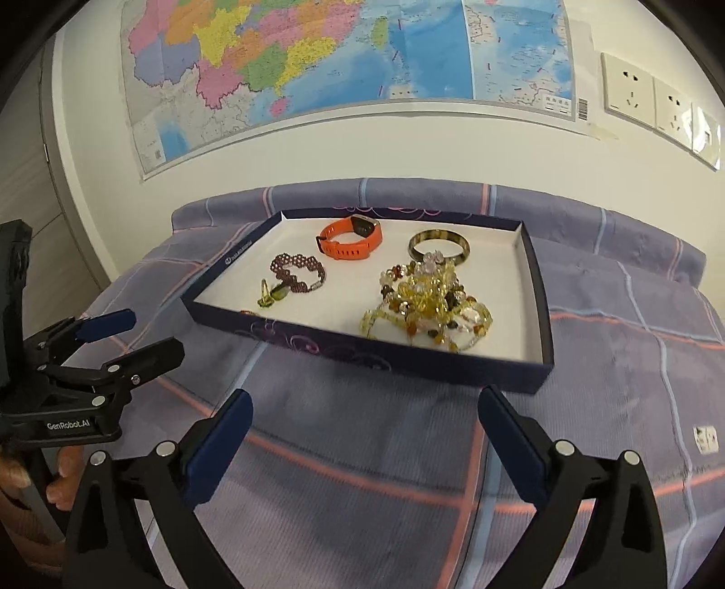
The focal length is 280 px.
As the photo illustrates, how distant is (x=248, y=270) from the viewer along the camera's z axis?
0.29 m

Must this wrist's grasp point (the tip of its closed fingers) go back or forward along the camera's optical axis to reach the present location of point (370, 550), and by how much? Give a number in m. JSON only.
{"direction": "back", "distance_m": 0.033}

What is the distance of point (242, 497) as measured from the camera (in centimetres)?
12.0

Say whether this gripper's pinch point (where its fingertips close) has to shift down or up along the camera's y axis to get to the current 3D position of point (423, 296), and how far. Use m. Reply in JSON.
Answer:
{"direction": "up", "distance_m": 0.048}

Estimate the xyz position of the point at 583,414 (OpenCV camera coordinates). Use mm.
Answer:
(137, 63, 124)

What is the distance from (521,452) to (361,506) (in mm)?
86

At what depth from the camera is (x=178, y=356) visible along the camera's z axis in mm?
135

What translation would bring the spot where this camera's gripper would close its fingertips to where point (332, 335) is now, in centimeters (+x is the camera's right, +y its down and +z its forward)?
(-2.0, -2.3, 3.8)

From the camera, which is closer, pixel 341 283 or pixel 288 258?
pixel 341 283

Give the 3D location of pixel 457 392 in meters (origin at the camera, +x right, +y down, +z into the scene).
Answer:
(0.057, 0.048, 0.156)

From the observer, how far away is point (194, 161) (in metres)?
0.43

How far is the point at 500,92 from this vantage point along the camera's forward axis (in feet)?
0.73

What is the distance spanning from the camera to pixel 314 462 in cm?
13.6

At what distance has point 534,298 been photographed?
18.3cm

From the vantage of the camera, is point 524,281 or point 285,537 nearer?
point 285,537

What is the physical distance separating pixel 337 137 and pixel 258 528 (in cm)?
43.0

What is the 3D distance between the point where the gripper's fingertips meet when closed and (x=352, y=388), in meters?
0.04

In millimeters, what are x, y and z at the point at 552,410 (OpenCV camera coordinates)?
(114, 59, 133)

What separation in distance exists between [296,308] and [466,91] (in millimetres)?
320

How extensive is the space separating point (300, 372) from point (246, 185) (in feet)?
1.35

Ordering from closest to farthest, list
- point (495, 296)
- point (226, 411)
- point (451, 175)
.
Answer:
point (226, 411) → point (495, 296) → point (451, 175)

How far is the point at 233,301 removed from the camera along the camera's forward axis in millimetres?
253

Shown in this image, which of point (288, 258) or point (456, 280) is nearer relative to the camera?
point (456, 280)

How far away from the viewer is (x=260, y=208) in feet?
1.40

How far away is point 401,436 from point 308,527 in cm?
7.2

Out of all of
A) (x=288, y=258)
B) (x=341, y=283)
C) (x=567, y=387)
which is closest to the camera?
(x=567, y=387)

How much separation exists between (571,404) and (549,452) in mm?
105
